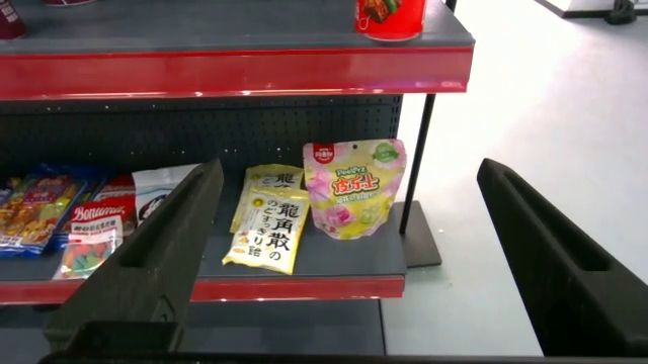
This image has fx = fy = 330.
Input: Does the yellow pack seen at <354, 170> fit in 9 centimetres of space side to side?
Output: no
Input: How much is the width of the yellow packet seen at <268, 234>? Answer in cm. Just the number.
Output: 12.2
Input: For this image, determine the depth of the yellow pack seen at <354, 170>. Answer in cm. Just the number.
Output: 56.6
